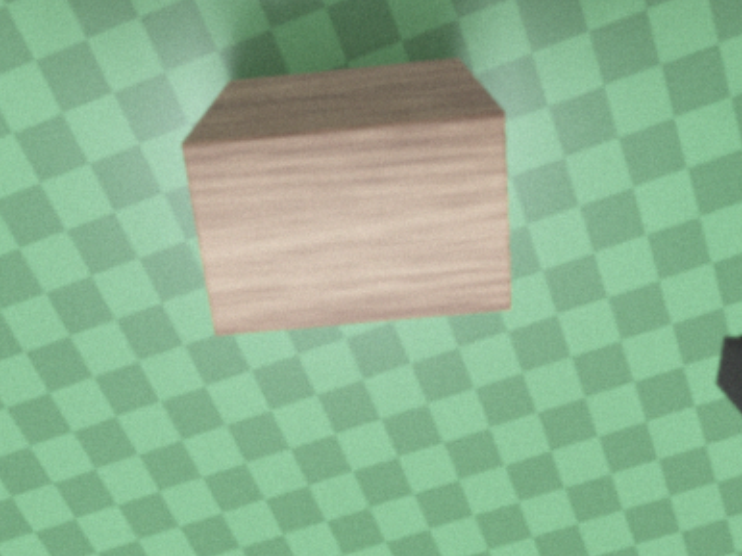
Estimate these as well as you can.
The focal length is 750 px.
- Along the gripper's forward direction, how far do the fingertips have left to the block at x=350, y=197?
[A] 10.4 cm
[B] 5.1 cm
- [B]
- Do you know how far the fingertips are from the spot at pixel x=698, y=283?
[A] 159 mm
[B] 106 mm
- [A]
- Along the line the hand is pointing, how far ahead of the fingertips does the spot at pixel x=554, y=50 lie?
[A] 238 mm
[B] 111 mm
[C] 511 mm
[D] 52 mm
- [B]
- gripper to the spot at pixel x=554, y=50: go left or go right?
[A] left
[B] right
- [B]
